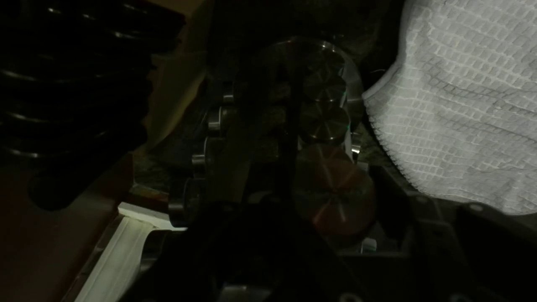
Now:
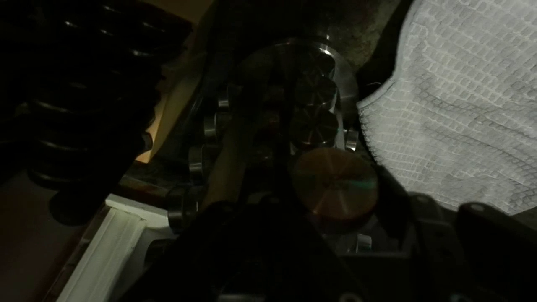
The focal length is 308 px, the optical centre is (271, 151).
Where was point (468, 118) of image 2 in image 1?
[485, 104]
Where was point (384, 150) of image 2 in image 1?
[397, 143]
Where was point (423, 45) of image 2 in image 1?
[428, 27]
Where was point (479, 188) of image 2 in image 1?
[505, 180]
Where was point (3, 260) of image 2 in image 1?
[13, 265]
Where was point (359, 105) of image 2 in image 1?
[364, 95]
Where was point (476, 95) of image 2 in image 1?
[492, 78]
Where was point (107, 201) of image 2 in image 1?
[120, 209]
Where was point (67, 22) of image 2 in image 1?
[50, 9]
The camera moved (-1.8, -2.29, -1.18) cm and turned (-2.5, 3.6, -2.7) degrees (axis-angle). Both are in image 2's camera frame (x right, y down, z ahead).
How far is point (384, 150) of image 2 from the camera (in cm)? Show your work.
In image 1: (397, 143)
Lens distortion: small
Without the rotation = (397, 143) rotated by (2.5, -3.6, 2.7) degrees = (376, 135)
Disparity in y = 135 − 150 = -15 px
Pixels from centre = 135 − 151 = -16 px
Depth = (focal length × move down − pixels from centre × move ahead) / disparity = (308 × (-2.29) − (-16) × (-1.18)) / (-15) = (-705.32 − 18.88) / (-15) = -724.2 / (-15) = 48.3 cm
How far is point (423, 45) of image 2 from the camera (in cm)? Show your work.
In image 1: (428, 27)
Lens distortion: small
Without the rotation = (428, 27) rotated by (2.5, -3.6, 2.7) degrees = (413, 22)
Disparity in y = 22 − 45 = -23 px
Pixels from centre = 22 − 151 = -129 px
Depth = (focal length × move down − pixels from centre × move ahead) / disparity = (308 × (-2.29) − (-129) × (-1.18)) / (-23) = (-705.32 − 152.22) / (-23) = -857.54 / (-23) = 37.3 cm
